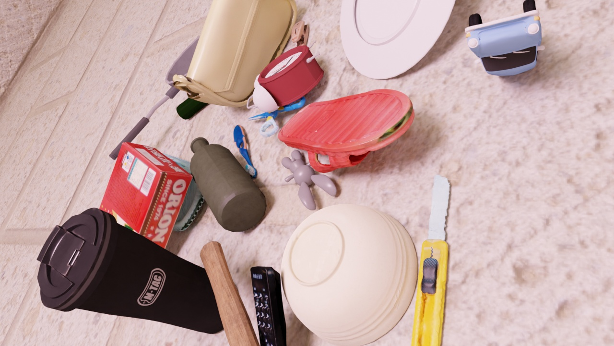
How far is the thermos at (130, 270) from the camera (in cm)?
51.0
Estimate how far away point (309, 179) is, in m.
0.56
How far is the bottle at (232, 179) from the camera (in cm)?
65.9
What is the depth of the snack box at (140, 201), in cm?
67.5
